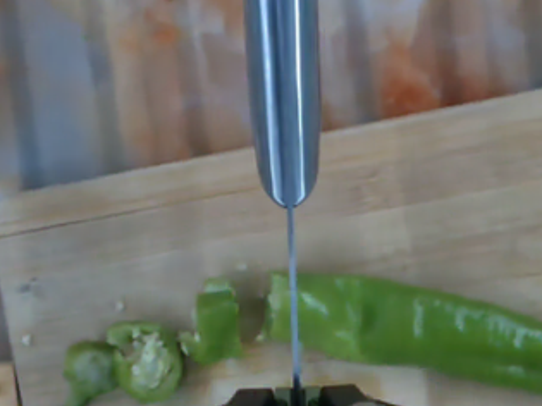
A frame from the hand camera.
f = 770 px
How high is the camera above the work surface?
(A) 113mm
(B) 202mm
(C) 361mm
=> (C)
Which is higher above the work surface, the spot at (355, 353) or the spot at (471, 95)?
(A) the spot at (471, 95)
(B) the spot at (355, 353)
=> (B)
